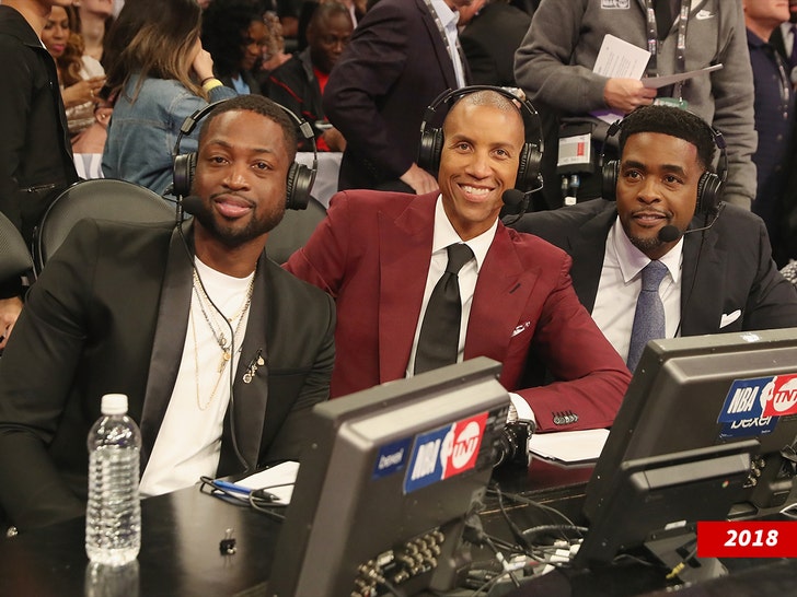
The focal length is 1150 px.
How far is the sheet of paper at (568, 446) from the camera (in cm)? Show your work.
Edge pixels: (528, 448), (606, 442)
Actual span ≈ 16.7 cm
Apparent span = √((606 - 528)² + (448 - 442)²) = 78 px
Depth = focal length × actual span / apparent span = 1150 × 16.7 / 78 = 246.2 cm
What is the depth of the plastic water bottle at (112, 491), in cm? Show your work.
Edge pixels: (113, 393), (112, 567)
Actual span ≈ 27.1 cm
Apparent span = √((113 - 112)² + (567 - 393)²) = 174 px
Depth = focal length × actual span / apparent span = 1150 × 27.1 / 174 = 179.1 cm
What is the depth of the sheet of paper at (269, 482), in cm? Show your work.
Edge pixels: (235, 483), (294, 483)
Actual span ≈ 10.7 cm
Apparent span = 294 - 235 = 59 px
Depth = focal length × actual span / apparent span = 1150 × 10.7 / 59 = 208.6 cm
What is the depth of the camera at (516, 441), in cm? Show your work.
Edge pixels: (518, 420), (510, 465)
Actual span ≈ 9.2 cm
Apparent span = √((518 - 510)² + (465 - 420)²) = 46 px
Depth = focal length × actual span / apparent span = 1150 × 9.2 / 46 = 230.0 cm
